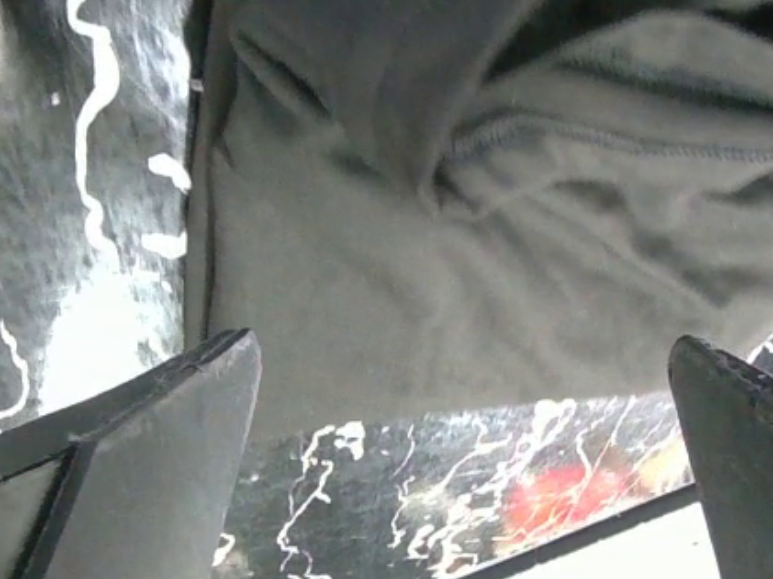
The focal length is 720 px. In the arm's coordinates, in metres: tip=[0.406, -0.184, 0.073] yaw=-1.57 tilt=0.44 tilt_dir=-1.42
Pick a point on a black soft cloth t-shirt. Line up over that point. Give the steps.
Black soft cloth t-shirt: pixel (571, 85)
Spot straight below the gripper: (393, 221)
Offset right in the picture ≈ 0.038 m
Offset up in the picture ≈ 0.037 m
Picture right, in the arm's axes = (cos(yaw), sin(yaw)) = (cos(-1.57), sin(-1.57)) = (0.001, -1.000)
Picture up, in the arm's axes = (-sin(yaw), cos(yaw)) = (1.000, 0.001)
Move = offset right * picture right + offset up * picture up = 0.038 * (0.001, -1.000) + 0.037 * (1.000, 0.001) = (0.037, -0.038) m
New position = tip + move = (0.406, -0.184) + (0.037, -0.038) = (0.443, -0.222) m
Length of the move = sqrt(0.037^2 + (-0.038)^2) = 0.053 m
Lined up already (within 0.02 m)? 0.053 >= 0.02, so no
